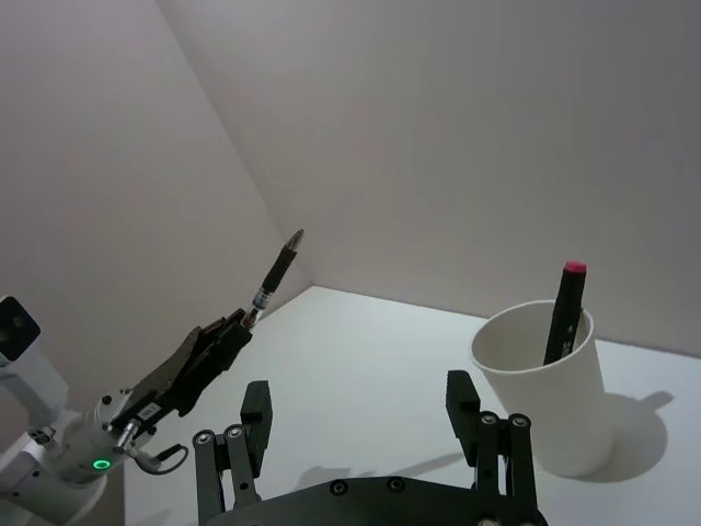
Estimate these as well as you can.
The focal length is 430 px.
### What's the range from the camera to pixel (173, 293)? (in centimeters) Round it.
About 84 cm.

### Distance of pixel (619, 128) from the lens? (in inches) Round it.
About 12 in.

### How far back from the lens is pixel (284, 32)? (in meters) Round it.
About 0.58 m.

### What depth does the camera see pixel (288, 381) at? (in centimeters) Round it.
About 71 cm.

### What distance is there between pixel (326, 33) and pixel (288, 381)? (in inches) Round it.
About 20 in.

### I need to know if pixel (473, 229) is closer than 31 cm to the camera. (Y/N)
N.

